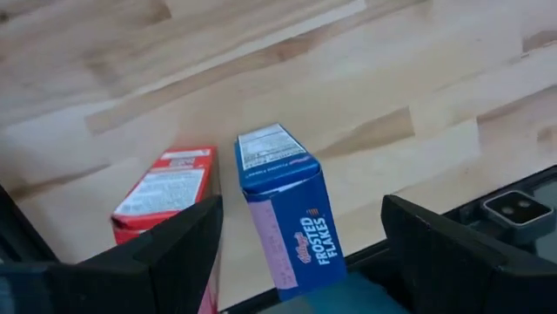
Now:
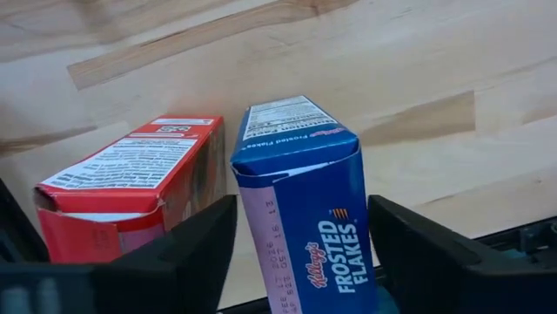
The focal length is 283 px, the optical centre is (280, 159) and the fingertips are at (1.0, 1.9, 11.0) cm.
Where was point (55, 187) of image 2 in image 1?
[124, 215]
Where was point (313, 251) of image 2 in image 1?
[299, 238]
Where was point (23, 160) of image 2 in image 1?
[47, 198]
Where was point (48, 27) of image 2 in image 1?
[67, 88]
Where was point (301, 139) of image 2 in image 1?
[284, 167]
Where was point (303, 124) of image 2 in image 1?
[283, 154]
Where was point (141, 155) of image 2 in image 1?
[169, 186]
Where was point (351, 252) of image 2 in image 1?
[323, 236]
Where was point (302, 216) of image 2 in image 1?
[290, 216]
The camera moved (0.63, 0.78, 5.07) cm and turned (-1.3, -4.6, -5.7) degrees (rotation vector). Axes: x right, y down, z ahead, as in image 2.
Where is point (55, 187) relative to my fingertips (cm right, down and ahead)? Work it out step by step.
Same point in image 1: (124, 215)
Lens distortion: small
With the camera's turn undone = (124, 215) rotated by (1.3, 4.6, 5.7) degrees = (149, 192)
Disparity in x = 149 − 55 = 94 px
Pixels from centre = 149 − 280 = -131 px
Depth = (focal length × move right − pixels from centre × move ahead) / disparity = (283 × 0.63 − (-131) × 5.07) / 94 = (178.29 − (-664.17)) / 94 = 842.46 / 94 = 9.0 cm
Right of the camera = (x − centre x) × depth / focal length = (55 − 280) × 9.0 / 283 = -7.2 cm
Down from the camera = (y − centre y) × depth / focal length = (187 − 159) × 9.0 / 283 = 0.9 cm
Offset = (right, down, depth) − fingertips = (-7.2, 0.9, 9.0) − (1.0, 1.9, 11.0) = (-8.2, -1.0, -2.0) cm
Is that point where the fingertips would close? no
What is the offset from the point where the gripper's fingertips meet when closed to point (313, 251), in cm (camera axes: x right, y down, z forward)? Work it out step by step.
Same point in image 1: (299, 238)
Lens distortion: small
With the camera's turn undone = (299, 238) rotated by (1.3, 4.6, 5.7) degrees = (314, 234)
Disparity in y = 234 − 251 = -17 px
Pixels from centre = 234 − 159 = 75 px
Depth = (focal length × move down − pixels from centre × move ahead) / disparity = (283 × 0.78 − 75 × 5.07) / (-17) = (220.74 − 380.25) / (-17) = -159.51 / (-17) = 9.4 cm
Right of the camera = (x − centre x) × depth / focal length = (313 − 280) × 9.4 / 283 = 1.1 cm
Down from the camera = (y − centre y) × depth / focal length = (251 − 159) × 9.4 / 283 = 3.1 cm
Offset = (right, down, depth) − fingertips = (1.1, 3.1, 9.4) − (1.0, 1.9, 11.0) = (0.1, 1.2, -1.6) cm
Is that point where the fingertips would close? yes
